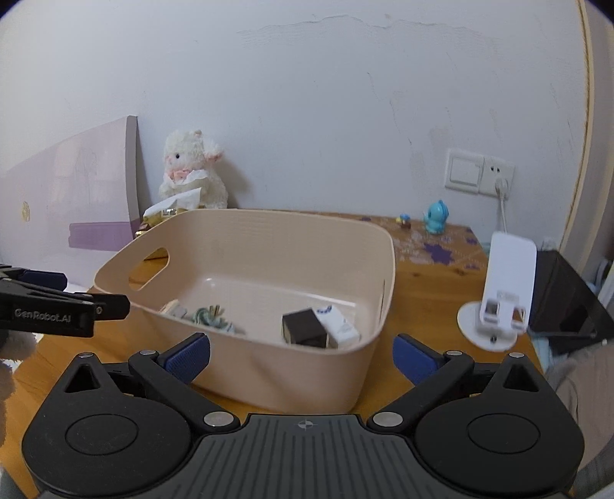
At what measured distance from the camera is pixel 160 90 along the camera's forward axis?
1.797ft

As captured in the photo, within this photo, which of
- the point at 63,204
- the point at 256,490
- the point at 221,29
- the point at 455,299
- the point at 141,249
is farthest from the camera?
the point at 63,204

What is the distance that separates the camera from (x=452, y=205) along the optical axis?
576 mm

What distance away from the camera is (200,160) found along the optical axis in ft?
1.78

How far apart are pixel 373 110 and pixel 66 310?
1.934 ft

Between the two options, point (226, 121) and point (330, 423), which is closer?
point (330, 423)

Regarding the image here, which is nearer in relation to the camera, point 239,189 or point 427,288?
point 427,288

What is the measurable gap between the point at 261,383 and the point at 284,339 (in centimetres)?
12.3

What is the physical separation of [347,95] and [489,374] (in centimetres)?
57.7

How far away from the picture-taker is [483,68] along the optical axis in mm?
393

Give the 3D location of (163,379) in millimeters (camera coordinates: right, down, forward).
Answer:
(-41, 31, 71)

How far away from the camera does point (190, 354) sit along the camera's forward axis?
10.5cm

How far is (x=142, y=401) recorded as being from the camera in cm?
5.8

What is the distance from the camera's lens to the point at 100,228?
691 mm

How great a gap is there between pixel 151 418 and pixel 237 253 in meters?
0.35

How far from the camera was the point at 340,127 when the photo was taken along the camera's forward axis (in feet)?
1.78

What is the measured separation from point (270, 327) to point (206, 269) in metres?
0.14

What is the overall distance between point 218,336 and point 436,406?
0.15 m

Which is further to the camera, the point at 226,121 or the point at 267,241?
the point at 226,121

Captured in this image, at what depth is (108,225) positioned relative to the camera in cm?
67.9

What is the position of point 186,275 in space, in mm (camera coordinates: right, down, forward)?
(-173, 7, 396)

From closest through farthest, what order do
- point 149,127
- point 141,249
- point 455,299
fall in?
point 141,249 → point 455,299 → point 149,127

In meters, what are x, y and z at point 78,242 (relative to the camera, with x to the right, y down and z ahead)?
(-0.761, -0.094, 0.739)
